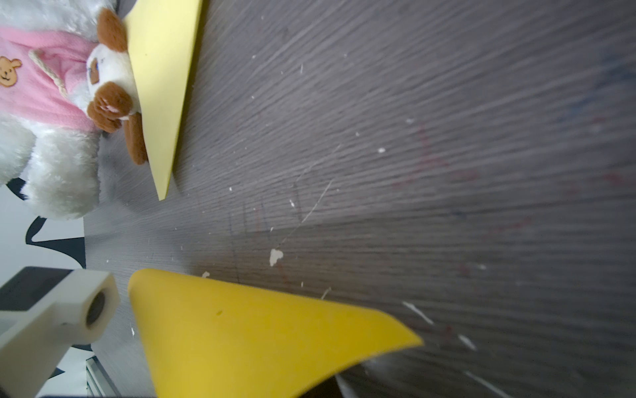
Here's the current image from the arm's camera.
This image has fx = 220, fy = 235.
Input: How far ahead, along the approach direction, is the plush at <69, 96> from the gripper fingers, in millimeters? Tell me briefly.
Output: Still 224 mm.
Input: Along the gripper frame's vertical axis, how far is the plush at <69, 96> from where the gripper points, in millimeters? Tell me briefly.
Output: About 75 mm up.
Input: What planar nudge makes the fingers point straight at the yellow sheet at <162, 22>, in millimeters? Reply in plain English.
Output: 105 mm to the left and 123 mm up, then it's aligned.
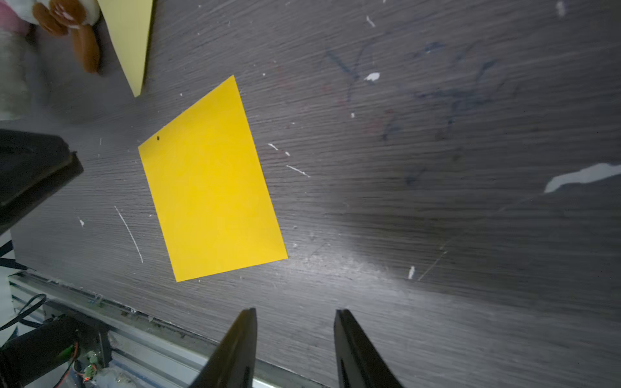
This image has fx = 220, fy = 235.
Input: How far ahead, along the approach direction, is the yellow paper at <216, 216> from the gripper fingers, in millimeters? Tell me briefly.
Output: Still 110 mm.
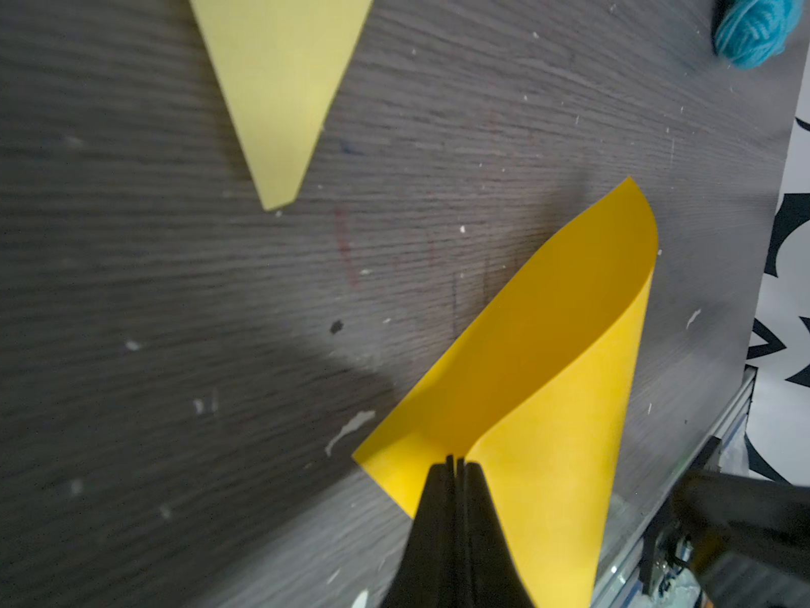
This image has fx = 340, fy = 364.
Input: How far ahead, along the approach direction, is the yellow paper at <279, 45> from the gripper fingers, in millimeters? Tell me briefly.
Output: Still 18 mm.
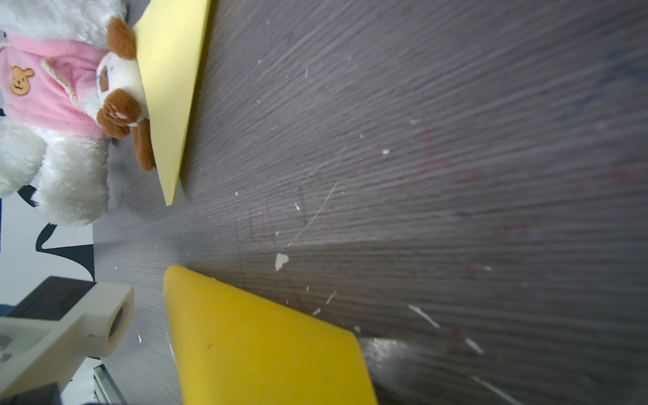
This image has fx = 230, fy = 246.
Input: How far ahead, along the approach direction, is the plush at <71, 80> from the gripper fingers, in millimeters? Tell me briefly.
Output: Still 241 mm.
